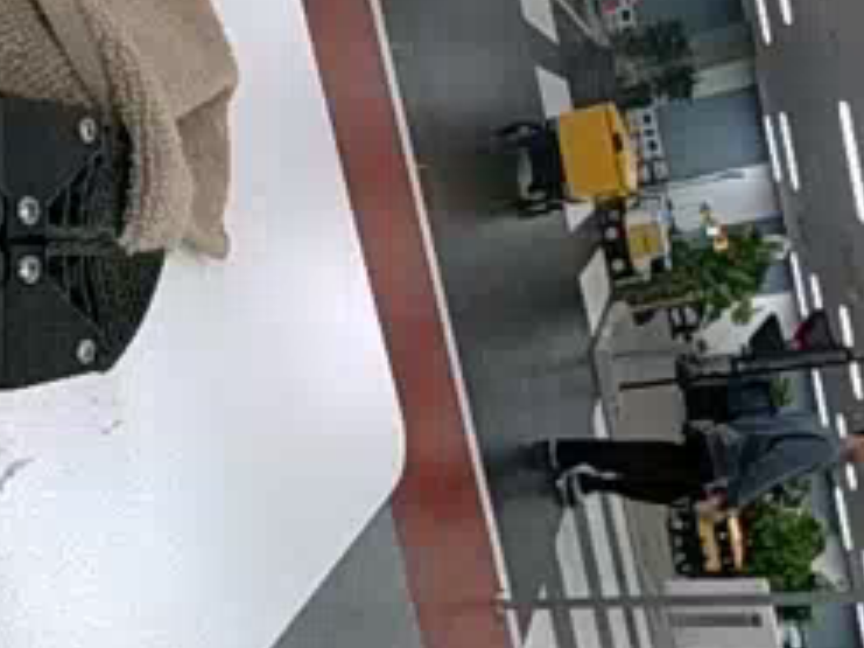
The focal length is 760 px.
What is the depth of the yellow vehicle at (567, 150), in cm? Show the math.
Actual size ~ 52.4 cm
Endpoints: (560, 118), (579, 200)
Apparent size = sqrt((579 - 560)**2 + (200 - 118)**2) = 84 px
Depth = focal length * actual size / apparent size = 760 * 52.4 / 84 = 474.1 cm
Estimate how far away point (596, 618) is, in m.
4.72
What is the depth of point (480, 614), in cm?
291.2
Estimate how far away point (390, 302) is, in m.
2.67
